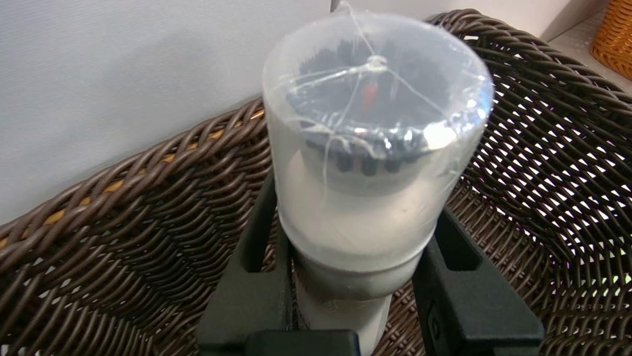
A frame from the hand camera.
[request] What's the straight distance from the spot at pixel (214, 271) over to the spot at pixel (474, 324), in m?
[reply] 0.143
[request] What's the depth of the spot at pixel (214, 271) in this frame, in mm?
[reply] 178
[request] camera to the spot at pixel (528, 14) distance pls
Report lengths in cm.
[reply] 28.9
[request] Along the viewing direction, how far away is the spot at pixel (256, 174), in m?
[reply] 0.155
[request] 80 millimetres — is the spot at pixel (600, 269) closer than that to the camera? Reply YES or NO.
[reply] NO.
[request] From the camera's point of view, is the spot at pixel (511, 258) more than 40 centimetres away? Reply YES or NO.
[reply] NO.
